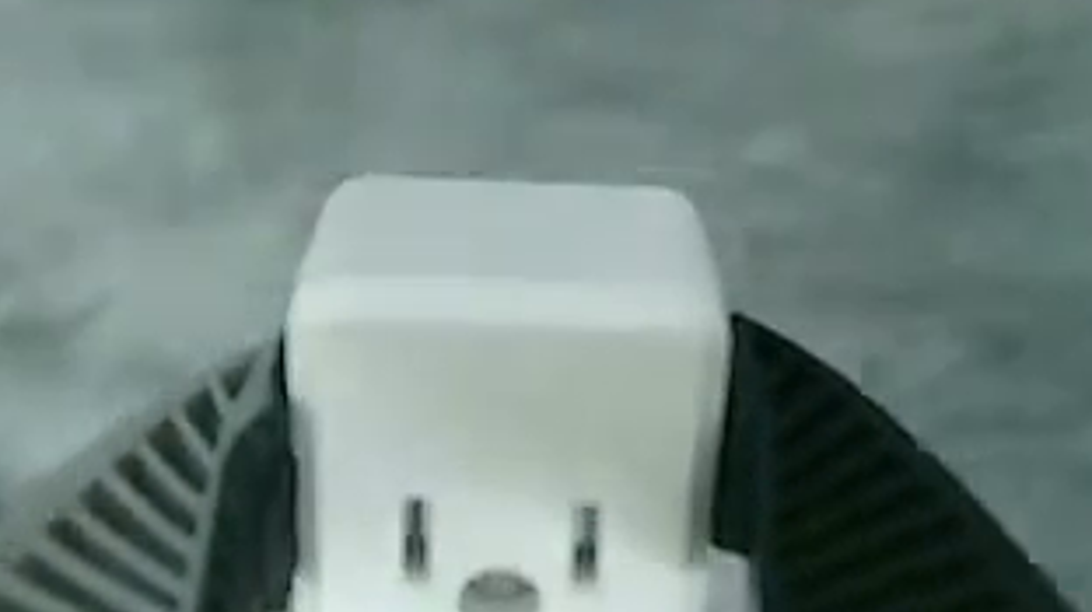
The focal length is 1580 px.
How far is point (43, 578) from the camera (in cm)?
9.5
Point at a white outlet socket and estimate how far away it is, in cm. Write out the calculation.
Pixel: (498, 501)
Edge pixels: (298, 528), (711, 543)
Size in the image = √((711 − 298)² + (543 − 528)²) = 413 px
Actual size ≈ 3.0 cm
Depth = focal length × actual size / size in the image = 1580 × 3.0 / 413 = 11.5 cm
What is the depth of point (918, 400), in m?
0.206
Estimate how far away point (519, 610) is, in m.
0.119
